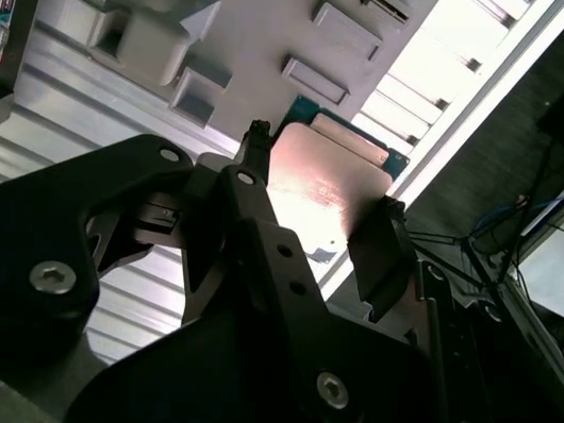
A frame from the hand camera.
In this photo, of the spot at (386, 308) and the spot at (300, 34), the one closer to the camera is the spot at (386, 308).
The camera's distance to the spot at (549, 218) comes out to 1.234 metres.
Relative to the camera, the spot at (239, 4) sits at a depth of 0.324 metres.
